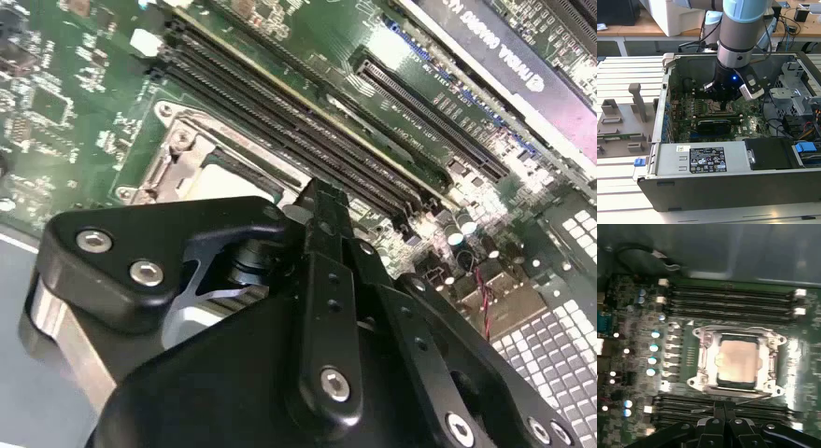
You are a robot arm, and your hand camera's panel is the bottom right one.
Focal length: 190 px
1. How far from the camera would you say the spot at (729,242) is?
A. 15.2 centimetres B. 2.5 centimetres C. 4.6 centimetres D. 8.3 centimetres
A
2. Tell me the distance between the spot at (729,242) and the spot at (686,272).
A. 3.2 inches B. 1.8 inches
A
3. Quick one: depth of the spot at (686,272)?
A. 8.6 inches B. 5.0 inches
A
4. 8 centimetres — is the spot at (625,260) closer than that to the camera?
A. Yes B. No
B
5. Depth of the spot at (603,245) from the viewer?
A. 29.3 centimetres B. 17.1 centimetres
B
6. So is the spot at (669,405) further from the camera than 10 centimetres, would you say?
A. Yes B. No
A
